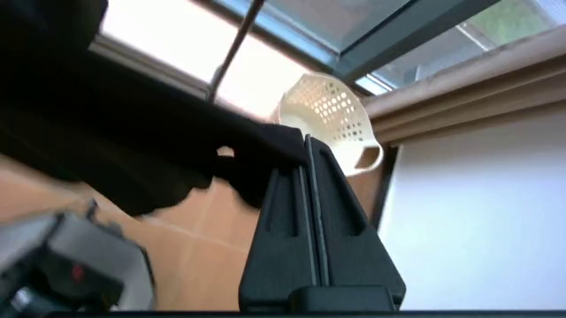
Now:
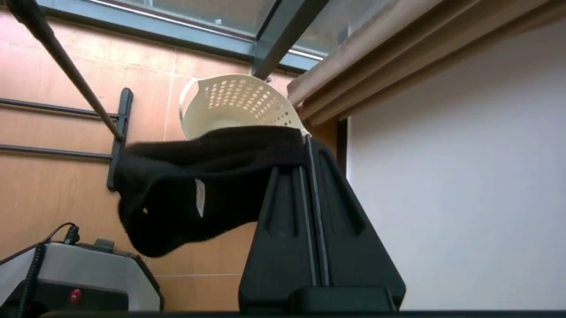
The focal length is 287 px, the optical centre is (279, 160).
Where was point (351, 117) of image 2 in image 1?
[403, 146]
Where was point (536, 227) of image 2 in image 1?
out of view
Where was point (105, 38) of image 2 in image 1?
[216, 17]
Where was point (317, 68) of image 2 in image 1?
[395, 93]
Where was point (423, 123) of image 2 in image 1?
[480, 164]
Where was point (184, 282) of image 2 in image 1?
[222, 249]
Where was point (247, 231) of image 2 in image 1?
hidden
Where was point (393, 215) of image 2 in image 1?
[431, 240]
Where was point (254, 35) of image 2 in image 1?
[338, 51]
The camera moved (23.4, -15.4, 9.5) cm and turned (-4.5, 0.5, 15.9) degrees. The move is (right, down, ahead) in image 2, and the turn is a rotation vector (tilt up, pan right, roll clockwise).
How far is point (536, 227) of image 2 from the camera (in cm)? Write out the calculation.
Match in image 1: out of view, so can't triangulate
Depth ≈ 66.8 cm
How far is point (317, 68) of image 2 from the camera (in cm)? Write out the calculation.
Match in image 1: (395, 93)
Lens distortion: small
Without the rotation = (395, 93) rotated by (4.5, -0.5, -15.9) degrees = (369, 39)
Parallax in x = 369 − 317 = 52 px
Pixels from centre = 369 − 279 = 90 px
Depth = (focal length × move right − pixels from centre × move ahead) ÷ parallax = (287 × 23.4 − 90 × 9.5) ÷ 52 = (6715.8 − 855) ÷ 52 = 5860.8 ÷ 52 = 112.7 cm
